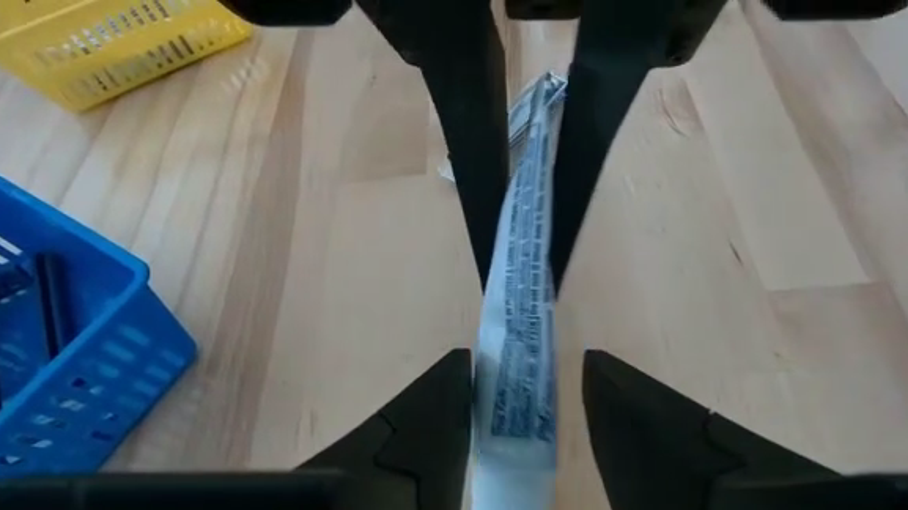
To center the gripper on the blue basket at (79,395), go left or right? Left
how far forward along the tool axis is the blue basket relative to the finger tips 49mm
In the wrist camera's image, what's the vertical gap between the blue basket and the gripper's pointing direction? 36mm down
